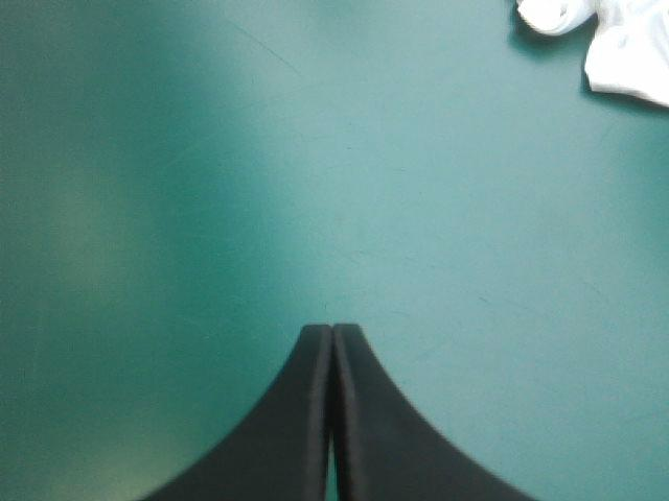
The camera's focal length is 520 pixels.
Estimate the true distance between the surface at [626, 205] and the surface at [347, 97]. 23.5 centimetres.
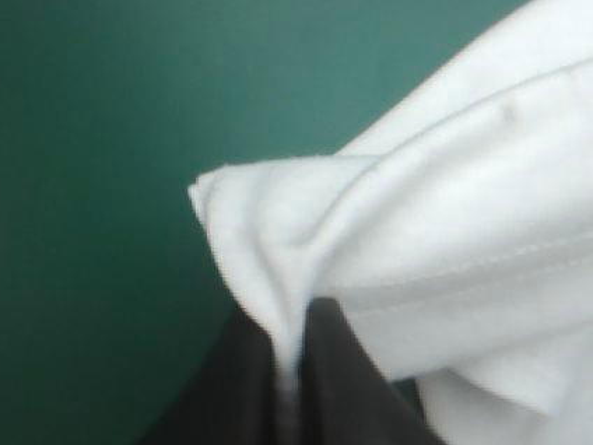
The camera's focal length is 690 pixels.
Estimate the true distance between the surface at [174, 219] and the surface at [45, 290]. 3.7 centimetres.
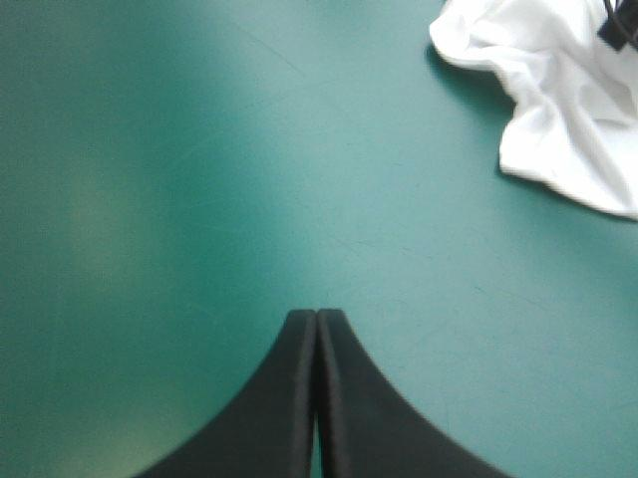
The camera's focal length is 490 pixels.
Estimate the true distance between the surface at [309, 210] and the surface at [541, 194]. 18.5 centimetres.
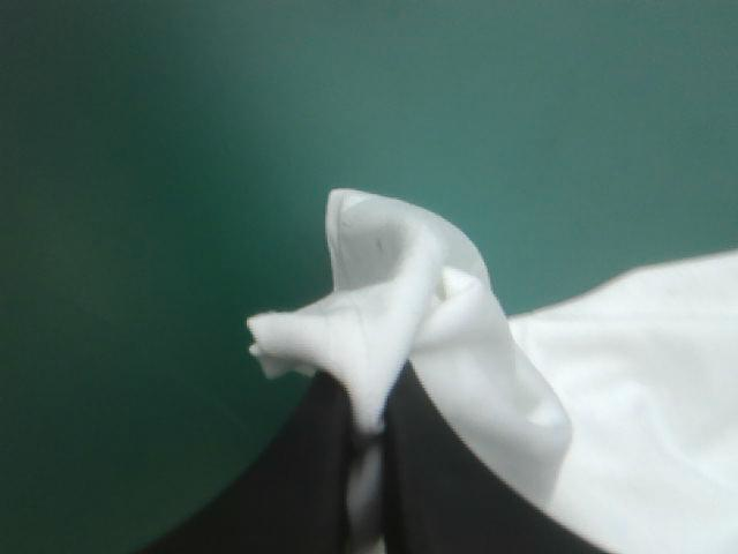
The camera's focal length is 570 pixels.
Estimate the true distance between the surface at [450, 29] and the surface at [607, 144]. 9.8 centimetres.
